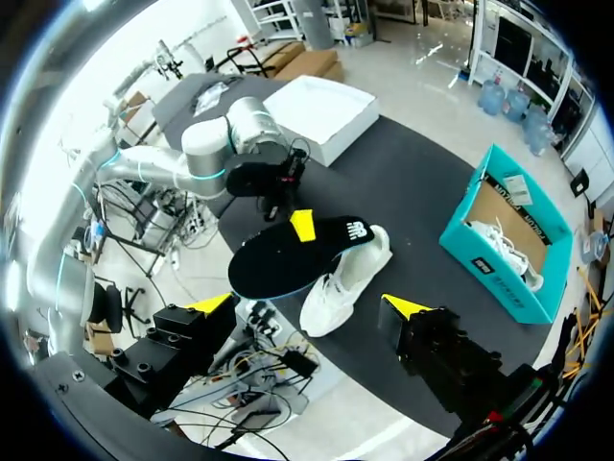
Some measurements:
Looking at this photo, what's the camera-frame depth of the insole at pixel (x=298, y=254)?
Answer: 9.5 inches, roughly.
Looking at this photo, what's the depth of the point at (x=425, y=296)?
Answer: 16.5 inches, roughly.
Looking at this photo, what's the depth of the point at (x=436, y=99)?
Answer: 60.4 inches, roughly.
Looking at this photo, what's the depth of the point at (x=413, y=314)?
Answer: 3.1 inches, roughly.
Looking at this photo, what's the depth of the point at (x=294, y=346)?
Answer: 40.6 inches, roughly.
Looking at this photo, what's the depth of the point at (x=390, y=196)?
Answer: 20.8 inches, roughly.
